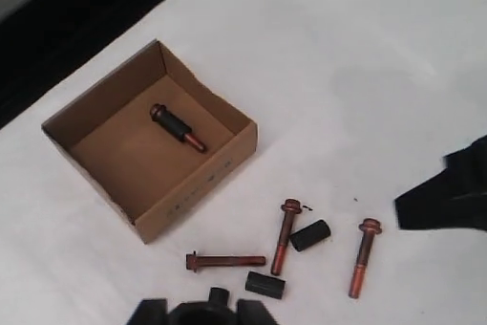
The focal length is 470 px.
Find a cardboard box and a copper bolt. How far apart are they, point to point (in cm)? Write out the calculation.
Cardboard box: at (151, 176), depth ≈ 48.5 cm
Copper bolt: at (370, 227), depth ≈ 43.3 cm
Offset across the image ≈ 21.1 cm
Depth offset = 48.5 − 43.3 = 5.2 cm
Distance = √(offset across the image² + depth offset²) = √(21.1² + 5.2²) = 21.7 cm
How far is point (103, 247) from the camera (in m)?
0.470
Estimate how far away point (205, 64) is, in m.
0.552
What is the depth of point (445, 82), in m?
0.486
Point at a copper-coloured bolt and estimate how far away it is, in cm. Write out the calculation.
Position in the image: (195, 262)
Opposite edges: (186, 261), (265, 261)
Apparent span = 265 − 186 = 79 px
True span ≈ 7.4 cm
Distance from the camera = focal length × true span / apparent span = 470 × 7.4 / 79 = 44.0 cm
